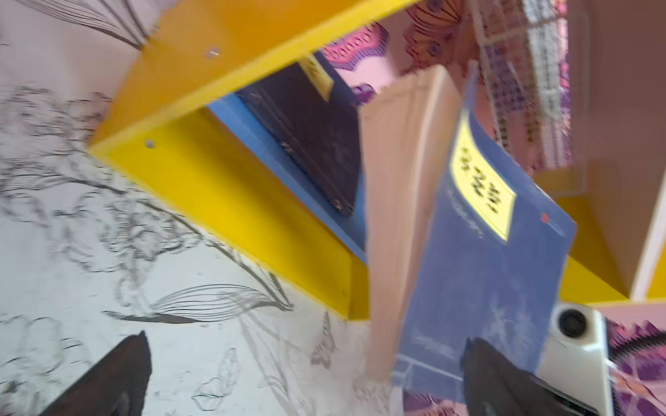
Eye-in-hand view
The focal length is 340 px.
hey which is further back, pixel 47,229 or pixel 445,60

Pixel 445,60

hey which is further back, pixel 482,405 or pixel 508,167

Pixel 508,167

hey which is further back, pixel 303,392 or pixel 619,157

Pixel 303,392

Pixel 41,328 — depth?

0.23 m

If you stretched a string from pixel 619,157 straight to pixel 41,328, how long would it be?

0.50 m

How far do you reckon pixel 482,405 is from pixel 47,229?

0.29 m

